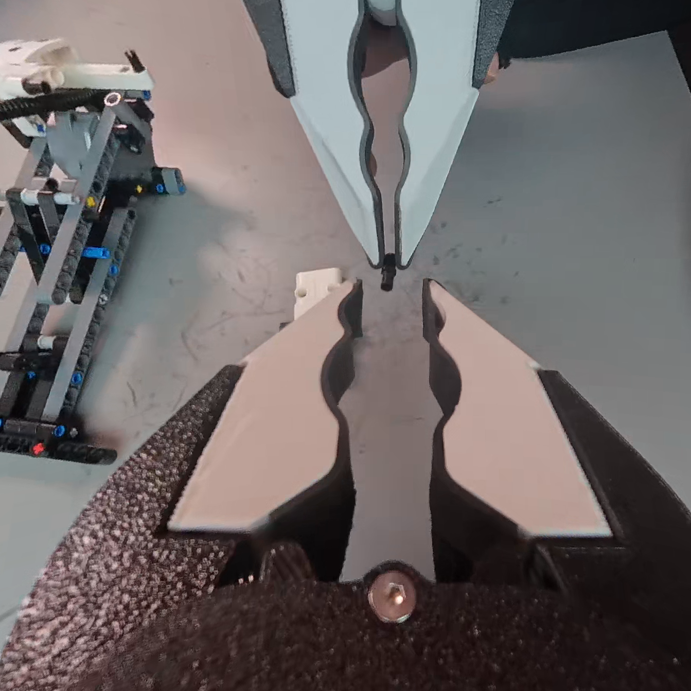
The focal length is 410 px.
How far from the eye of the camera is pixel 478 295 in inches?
7.83

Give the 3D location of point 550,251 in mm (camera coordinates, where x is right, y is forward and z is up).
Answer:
(107, 200, 49)

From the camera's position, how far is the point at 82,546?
67mm

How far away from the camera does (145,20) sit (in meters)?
0.339

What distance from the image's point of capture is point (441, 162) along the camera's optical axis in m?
0.138

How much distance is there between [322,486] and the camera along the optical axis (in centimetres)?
7.1

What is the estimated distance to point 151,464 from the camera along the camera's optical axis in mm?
78

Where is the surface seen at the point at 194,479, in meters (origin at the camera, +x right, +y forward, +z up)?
(-0.024, 0.075, -0.022)

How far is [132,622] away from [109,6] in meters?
0.460

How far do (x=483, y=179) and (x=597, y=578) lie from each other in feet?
0.712

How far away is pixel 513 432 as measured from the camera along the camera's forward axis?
0.077 meters

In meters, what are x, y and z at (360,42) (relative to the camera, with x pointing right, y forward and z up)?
(0.006, 0.136, 0.102)

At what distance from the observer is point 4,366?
19.7 cm

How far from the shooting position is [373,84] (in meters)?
0.268
